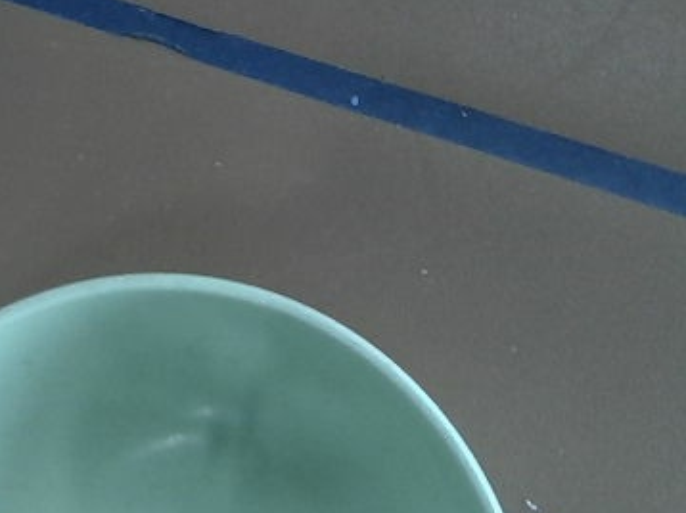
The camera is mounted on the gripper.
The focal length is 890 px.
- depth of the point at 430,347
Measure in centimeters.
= 21.4
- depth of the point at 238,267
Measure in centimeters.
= 21.9
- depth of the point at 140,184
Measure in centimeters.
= 22.4
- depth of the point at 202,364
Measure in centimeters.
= 19.4
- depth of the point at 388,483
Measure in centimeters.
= 20.7
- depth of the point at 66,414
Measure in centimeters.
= 19.2
